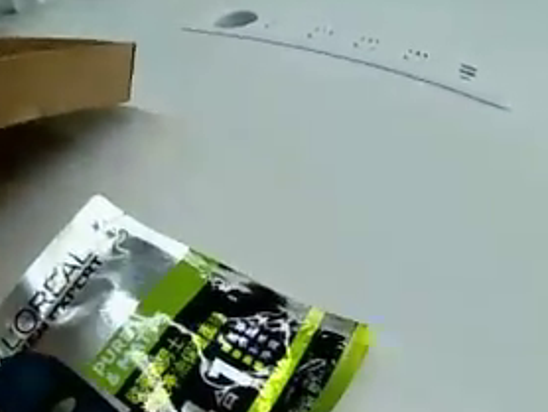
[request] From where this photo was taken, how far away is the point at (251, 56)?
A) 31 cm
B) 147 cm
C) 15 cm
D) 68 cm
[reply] A)
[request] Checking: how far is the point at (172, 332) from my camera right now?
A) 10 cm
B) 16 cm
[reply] B)
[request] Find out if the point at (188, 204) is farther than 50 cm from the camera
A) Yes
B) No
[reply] B)
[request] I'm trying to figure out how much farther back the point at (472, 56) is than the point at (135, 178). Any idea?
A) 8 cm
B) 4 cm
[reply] A)
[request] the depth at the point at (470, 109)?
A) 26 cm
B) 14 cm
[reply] A)
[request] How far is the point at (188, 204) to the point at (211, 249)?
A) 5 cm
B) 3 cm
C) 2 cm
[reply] B)
